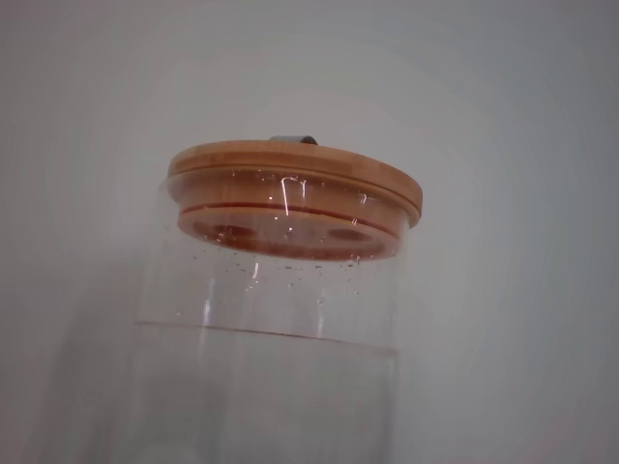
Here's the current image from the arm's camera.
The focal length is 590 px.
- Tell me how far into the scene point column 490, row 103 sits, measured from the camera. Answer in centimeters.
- about 58.0 centimeters
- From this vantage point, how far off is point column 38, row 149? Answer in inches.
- about 18.2 inches
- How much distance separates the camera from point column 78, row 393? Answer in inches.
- about 17.2 inches
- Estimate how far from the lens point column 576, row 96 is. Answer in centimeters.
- about 59.9 centimeters
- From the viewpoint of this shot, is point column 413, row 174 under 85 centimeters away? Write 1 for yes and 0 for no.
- 1
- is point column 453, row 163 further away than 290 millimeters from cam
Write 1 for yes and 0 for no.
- 1
